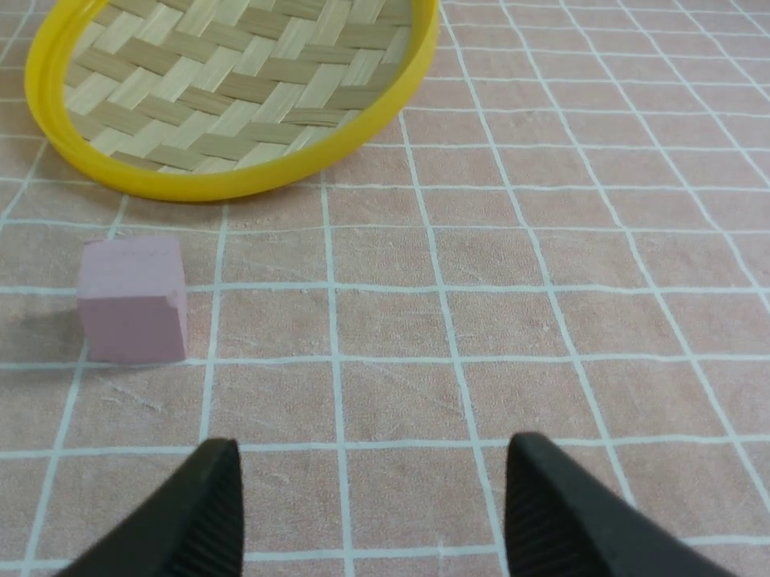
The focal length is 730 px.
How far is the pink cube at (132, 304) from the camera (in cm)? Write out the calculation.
True size ~ 4.8 cm
Opposite edges: (128, 238), (136, 363)
Size in the image = sqrt((136 - 128)**2 + (363 - 238)**2) = 125 px
Depth = focal length * true size / size in the image = 730 * 4.8 / 125 = 28.0 cm
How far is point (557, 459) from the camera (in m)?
0.105
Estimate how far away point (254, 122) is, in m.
0.382
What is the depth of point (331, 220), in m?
0.348
